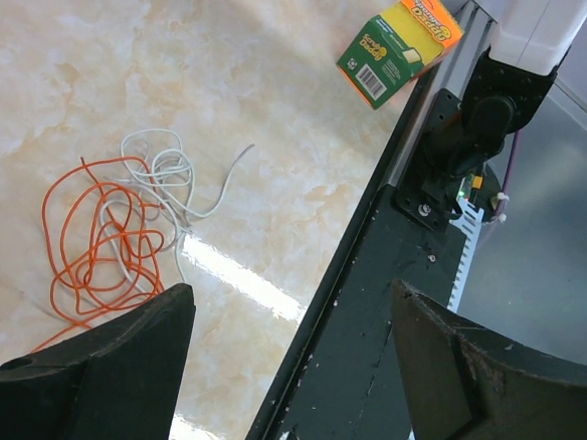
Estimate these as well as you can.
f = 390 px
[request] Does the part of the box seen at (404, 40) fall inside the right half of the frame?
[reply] Yes
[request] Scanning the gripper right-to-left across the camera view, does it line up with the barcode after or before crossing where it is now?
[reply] Before
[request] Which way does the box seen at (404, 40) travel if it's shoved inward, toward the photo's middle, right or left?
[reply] Left
